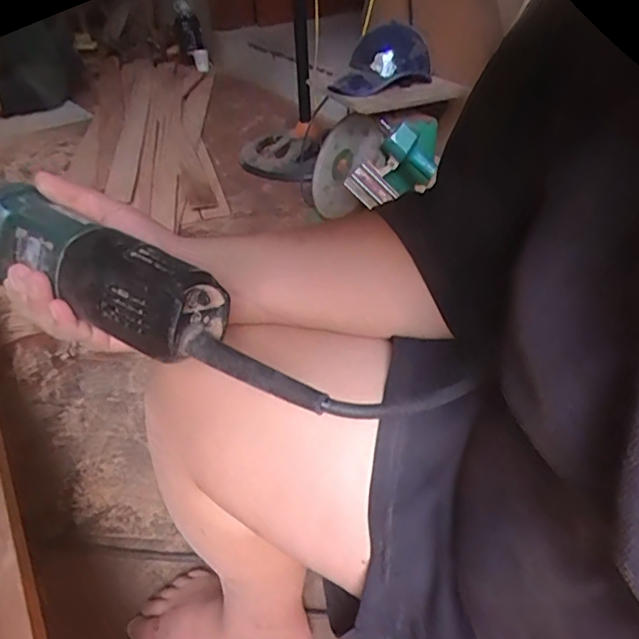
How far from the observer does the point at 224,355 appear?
0.334 m

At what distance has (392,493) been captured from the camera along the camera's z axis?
0.404 metres

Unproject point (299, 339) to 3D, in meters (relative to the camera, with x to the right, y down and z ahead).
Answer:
(-0.016, 0.016, 0.435)

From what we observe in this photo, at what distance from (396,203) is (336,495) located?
0.779ft

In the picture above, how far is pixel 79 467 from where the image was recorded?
93.0cm

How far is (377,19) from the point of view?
4.842ft

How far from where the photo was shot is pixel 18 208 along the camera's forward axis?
39.0cm

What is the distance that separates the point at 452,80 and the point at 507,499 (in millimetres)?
1374

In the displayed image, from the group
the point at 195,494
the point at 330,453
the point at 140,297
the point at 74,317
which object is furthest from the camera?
the point at 195,494

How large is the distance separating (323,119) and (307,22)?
1.227ft

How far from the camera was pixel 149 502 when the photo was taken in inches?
34.50

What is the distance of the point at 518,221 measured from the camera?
1.266 feet

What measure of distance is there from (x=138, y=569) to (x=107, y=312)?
60.5 centimetres

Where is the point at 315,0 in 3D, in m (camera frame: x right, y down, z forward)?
(-0.013, -1.031, 1.805)

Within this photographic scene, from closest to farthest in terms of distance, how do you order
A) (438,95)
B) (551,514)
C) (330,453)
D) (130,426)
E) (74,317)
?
(551,514), (74,317), (330,453), (130,426), (438,95)

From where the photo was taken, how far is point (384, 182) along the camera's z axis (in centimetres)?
134.6

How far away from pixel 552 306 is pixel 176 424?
29.3 centimetres

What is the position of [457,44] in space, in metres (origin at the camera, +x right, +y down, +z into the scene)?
(0.365, -0.727, 1.474)

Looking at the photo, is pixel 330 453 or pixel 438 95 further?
pixel 438 95

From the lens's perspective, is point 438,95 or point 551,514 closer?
point 551,514

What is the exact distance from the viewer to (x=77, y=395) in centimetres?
103.8

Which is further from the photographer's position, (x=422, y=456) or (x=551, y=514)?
(x=422, y=456)
